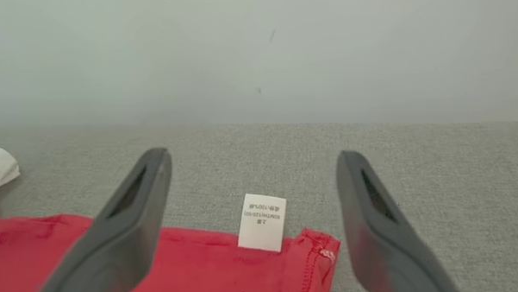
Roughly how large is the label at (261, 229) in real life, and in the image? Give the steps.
Physical span ≈ 3.1 cm
Opposite edges: (259, 248), (265, 196)
Span in the image = √((265 − 259)² + (248 − 196)²) = 52 px
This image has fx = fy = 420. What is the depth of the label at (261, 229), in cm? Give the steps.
Distance = focal length × physical span / span in the image = 420 × 3.1 / 52 = 25.0 cm
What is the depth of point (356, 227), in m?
0.090
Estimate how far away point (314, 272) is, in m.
0.219
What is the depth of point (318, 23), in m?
0.576
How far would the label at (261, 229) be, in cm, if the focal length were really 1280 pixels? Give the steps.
Distance = focal length × physical span / span in the image = 1280 × 3.1 / 52 = 76.3 cm
